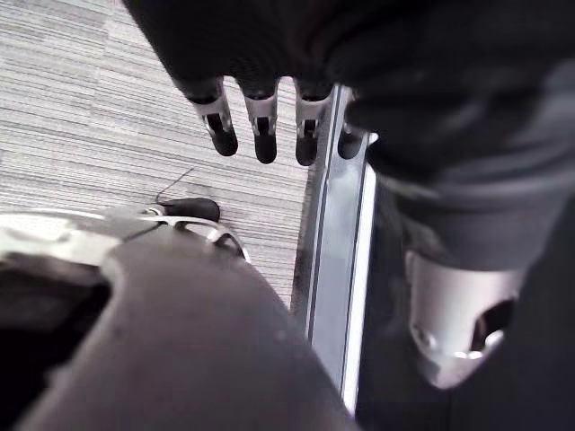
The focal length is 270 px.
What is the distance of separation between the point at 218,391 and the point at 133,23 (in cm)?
70.3

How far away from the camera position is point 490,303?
7.1 centimetres

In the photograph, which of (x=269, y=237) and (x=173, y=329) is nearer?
(x=173, y=329)

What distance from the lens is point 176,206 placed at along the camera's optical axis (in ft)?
1.740

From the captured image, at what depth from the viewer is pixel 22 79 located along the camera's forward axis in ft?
1.557

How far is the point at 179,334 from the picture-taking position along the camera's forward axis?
0.279 ft

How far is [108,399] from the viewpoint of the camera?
0.207 feet

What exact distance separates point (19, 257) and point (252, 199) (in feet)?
1.473

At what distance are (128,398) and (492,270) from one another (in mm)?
92

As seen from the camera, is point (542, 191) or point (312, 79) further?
point (312, 79)

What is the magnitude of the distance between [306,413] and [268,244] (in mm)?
511

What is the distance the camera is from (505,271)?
0.066 m

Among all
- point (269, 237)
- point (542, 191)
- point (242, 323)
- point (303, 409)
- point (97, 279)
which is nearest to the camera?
point (542, 191)

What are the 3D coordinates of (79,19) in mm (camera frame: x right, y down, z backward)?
(-405, -383, -504)

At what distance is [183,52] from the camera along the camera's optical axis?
79 mm

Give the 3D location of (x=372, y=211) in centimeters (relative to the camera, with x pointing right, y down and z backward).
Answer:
(14.4, -2.3, -51.0)

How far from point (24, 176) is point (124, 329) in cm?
58.1

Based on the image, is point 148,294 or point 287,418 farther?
point 148,294

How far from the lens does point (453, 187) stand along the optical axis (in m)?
0.058

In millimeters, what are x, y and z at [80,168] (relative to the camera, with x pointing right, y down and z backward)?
(-390, -101, -495)

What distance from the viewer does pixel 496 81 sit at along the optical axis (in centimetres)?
4.7

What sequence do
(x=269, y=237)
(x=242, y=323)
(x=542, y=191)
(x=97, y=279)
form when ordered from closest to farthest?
(x=542, y=191), (x=242, y=323), (x=97, y=279), (x=269, y=237)

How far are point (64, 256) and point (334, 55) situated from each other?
0.153 m
